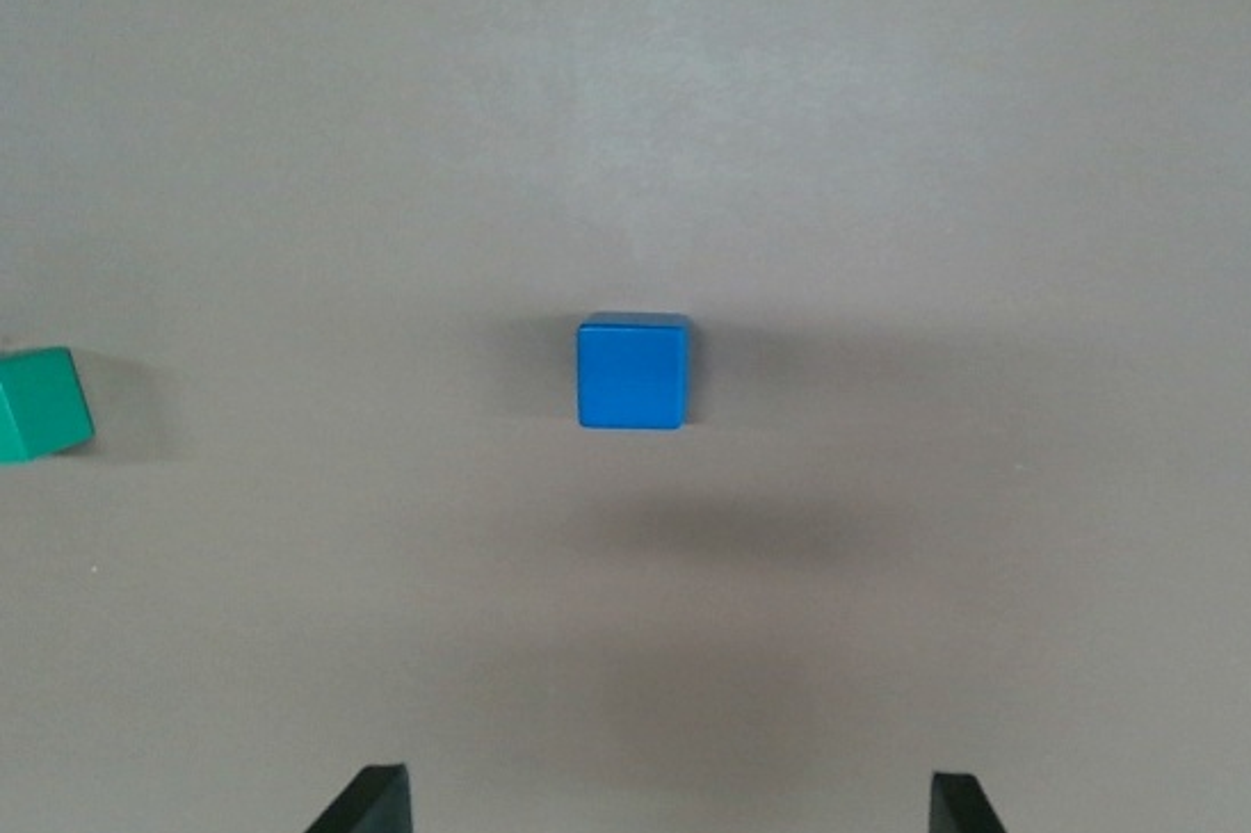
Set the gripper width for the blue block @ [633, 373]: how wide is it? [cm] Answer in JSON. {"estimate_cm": 5.3}
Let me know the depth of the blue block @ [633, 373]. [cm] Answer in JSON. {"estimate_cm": 41.4}
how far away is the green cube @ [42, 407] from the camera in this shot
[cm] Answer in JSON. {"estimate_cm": 43.3}
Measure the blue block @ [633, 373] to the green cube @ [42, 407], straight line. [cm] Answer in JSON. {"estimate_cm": 29.7}
